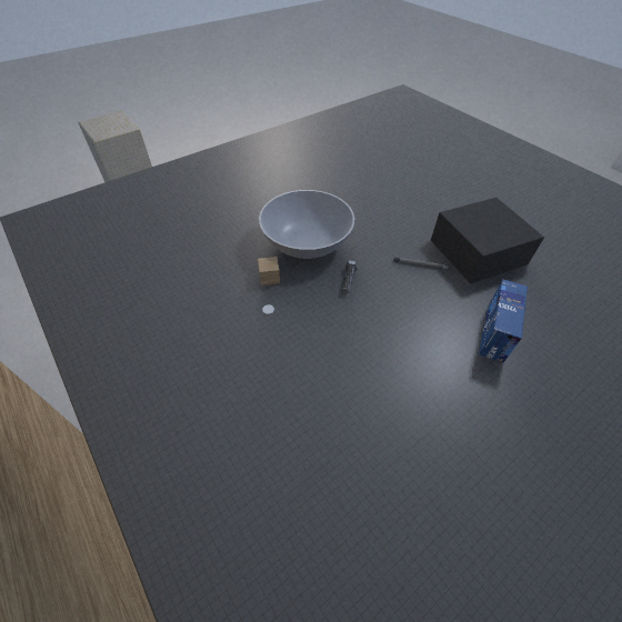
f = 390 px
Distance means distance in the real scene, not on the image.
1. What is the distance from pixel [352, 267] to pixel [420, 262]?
5 inches
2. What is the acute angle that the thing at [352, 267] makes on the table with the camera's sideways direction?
76°
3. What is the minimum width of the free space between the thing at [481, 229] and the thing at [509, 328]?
2 inches
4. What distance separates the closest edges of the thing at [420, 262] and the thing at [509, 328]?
4 inches
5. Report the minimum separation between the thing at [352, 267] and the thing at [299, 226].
1 inch
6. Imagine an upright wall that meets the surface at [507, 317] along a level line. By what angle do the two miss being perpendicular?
0°
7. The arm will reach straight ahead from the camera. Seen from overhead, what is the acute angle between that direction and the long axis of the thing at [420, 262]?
78°
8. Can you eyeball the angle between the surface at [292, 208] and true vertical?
33°
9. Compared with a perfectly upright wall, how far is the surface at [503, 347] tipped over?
0°
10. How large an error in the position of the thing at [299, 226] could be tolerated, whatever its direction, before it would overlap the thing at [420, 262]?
3 inches
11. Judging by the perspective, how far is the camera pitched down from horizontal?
51°
